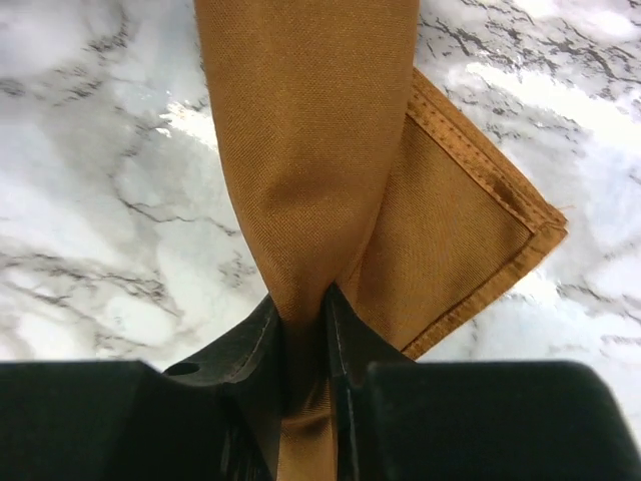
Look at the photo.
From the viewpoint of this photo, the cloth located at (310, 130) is 10.2 cm away.
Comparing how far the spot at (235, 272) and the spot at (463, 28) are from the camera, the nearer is the spot at (463, 28).
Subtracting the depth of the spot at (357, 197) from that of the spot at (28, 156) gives 4.9 cm.
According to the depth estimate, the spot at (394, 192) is 13.3 cm from the camera.
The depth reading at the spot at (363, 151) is 10.5 cm.
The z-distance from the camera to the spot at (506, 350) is 15.4 cm.
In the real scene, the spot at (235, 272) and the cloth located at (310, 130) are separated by 8.0 cm, point to point.
